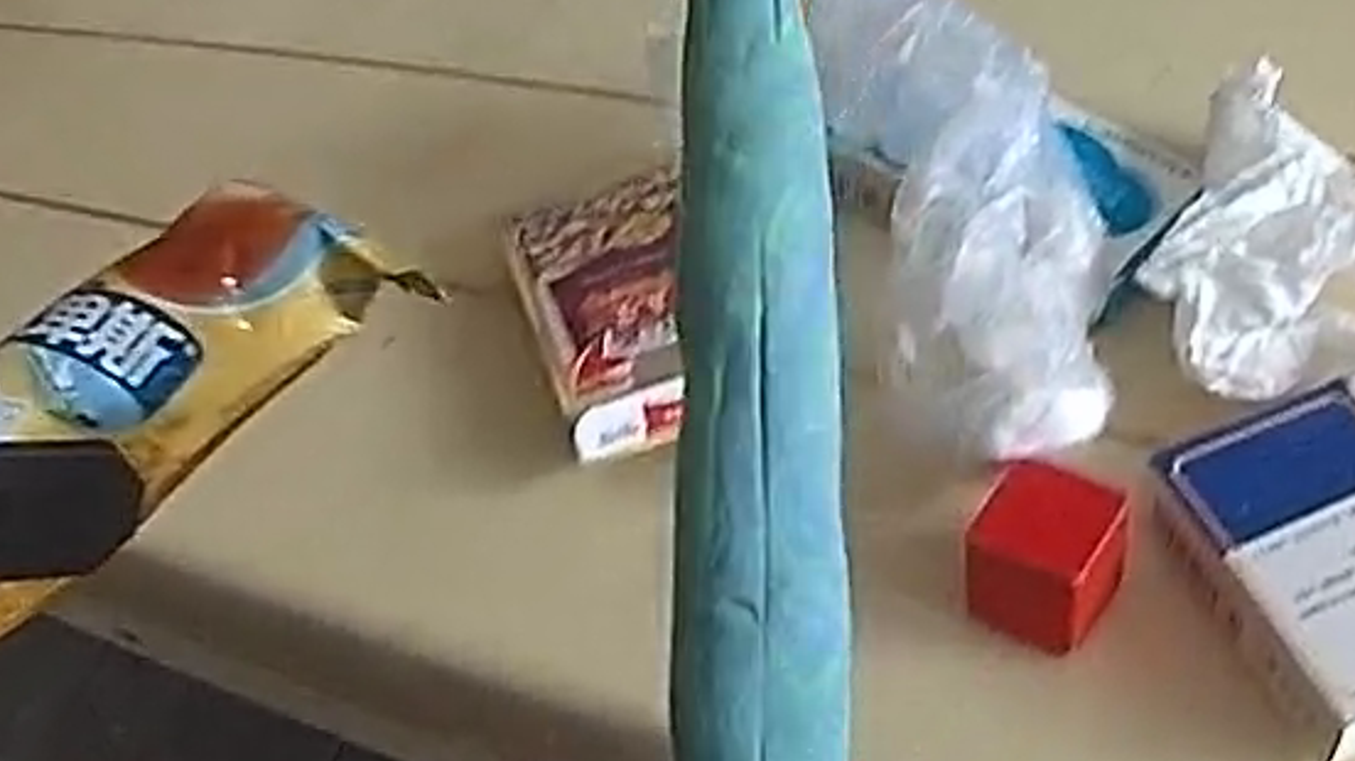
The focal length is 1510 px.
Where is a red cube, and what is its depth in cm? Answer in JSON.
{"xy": [1046, 538], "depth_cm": 32.9}
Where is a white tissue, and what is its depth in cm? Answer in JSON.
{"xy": [1307, 261], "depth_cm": 34.8}
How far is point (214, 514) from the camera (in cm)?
40.5
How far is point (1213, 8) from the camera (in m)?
0.51
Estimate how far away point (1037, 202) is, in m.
0.37
